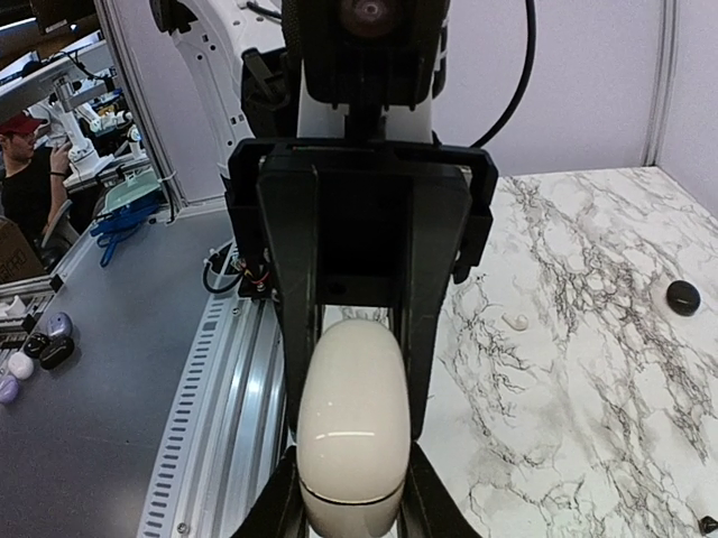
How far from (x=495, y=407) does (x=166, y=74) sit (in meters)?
0.712

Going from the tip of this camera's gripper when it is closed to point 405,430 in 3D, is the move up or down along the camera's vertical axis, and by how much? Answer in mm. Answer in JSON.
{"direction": "up", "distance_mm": 19}

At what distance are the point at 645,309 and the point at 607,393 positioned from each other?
0.140 m

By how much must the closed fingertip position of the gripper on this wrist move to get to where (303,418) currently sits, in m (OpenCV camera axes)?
(-0.010, -0.021, -0.020)

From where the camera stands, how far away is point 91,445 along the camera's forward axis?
1.127 feet

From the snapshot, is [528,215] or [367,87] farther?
[528,215]

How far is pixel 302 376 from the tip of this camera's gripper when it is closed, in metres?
0.027

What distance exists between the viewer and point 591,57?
0.542 meters

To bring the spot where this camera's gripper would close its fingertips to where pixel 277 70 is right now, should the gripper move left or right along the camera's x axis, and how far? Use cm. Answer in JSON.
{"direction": "left", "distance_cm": 5.1}

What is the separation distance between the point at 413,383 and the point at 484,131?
665 millimetres

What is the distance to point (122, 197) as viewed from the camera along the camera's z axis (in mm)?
768

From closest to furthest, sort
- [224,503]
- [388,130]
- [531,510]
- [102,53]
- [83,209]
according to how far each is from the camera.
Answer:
[388,130], [531,510], [224,503], [102,53], [83,209]

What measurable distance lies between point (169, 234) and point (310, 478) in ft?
2.306

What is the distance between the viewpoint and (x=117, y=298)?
0.550m

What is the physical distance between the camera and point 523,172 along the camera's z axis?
0.704 metres

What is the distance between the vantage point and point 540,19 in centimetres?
51.0

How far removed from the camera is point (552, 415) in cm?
30.4

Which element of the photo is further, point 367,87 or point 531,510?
point 531,510

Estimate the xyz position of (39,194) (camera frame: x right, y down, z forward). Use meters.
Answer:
(-1.381, -0.321, 1.321)

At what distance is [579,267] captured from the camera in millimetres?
442

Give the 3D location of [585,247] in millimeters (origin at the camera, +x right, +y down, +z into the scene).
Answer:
(327, -27, 468)

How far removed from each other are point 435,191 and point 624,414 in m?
0.328

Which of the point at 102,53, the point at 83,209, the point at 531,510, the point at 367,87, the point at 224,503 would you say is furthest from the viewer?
the point at 83,209

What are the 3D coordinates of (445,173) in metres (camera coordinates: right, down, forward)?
(0.032, -0.031, 0.125)

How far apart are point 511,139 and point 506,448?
0.569 m

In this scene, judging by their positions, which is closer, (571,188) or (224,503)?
(224,503)

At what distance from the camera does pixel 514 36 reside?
0.537 metres
